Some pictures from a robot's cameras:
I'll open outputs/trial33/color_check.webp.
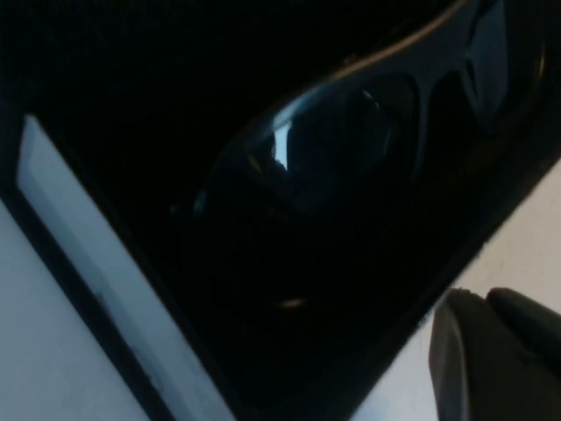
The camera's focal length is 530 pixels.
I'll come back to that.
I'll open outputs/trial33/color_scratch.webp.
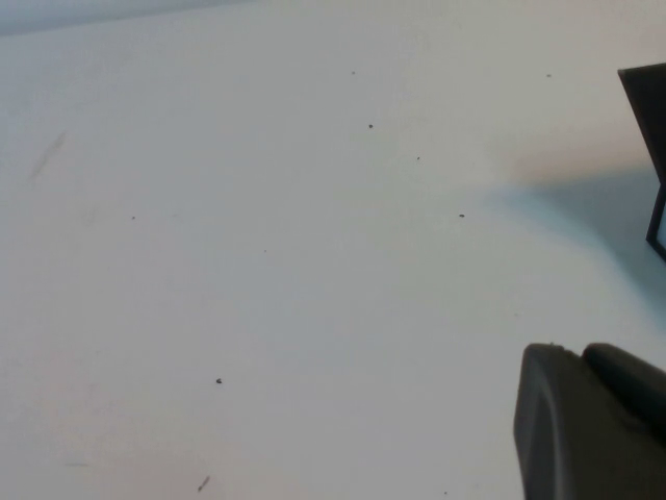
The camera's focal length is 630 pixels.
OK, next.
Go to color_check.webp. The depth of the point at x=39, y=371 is one hundred twenty-seven millimetres.
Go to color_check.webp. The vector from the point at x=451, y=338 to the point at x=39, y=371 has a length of ninety-four millimetres.
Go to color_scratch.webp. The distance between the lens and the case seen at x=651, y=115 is three hundred six millimetres.
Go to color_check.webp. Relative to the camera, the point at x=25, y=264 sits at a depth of one hundred thirty millimetres.
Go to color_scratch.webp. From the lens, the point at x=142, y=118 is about five hundred forty-eight millimetres away.
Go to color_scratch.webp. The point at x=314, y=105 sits five hundred nineteen millimetres from the camera.
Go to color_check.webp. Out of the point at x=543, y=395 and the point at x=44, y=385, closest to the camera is the point at x=543, y=395.
